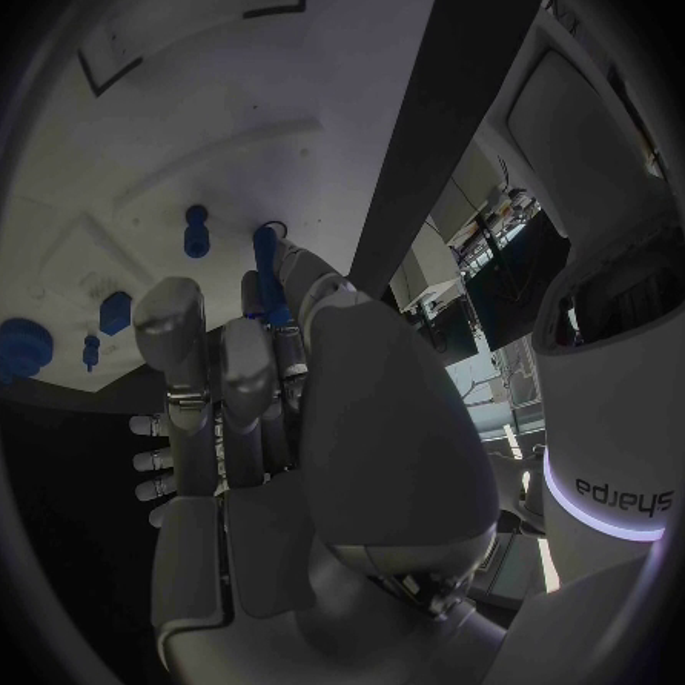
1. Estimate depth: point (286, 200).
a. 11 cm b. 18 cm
a.
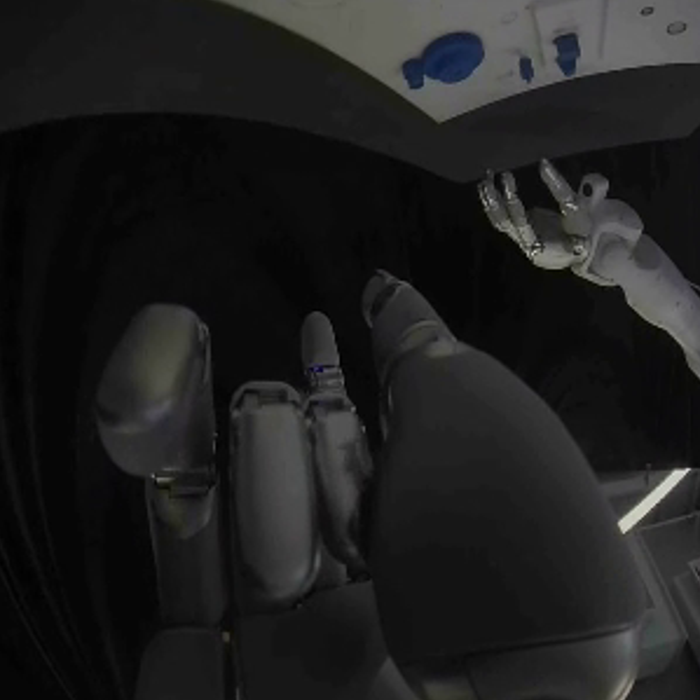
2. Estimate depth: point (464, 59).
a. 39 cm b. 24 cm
b.
